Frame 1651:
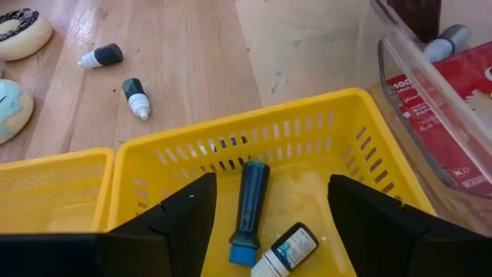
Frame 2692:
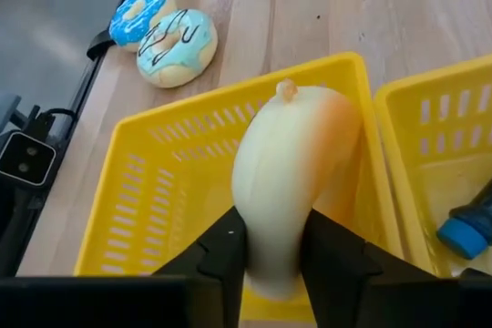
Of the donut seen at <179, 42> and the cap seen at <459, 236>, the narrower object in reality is the cap.
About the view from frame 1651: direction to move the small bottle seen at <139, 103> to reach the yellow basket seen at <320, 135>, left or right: right
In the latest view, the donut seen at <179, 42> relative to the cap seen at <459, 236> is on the left.
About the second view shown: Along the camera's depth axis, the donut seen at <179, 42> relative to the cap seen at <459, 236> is farther.
